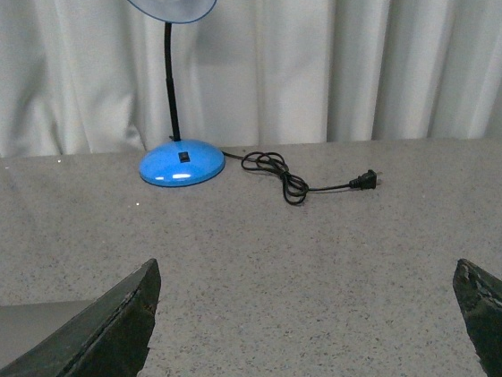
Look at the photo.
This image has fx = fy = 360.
From the look of it, the laptop at pixel (29,326) is 325 mm from the camera.
The lateral move that lines the hand up with the laptop at pixel (29,326) is 230 mm to the left.
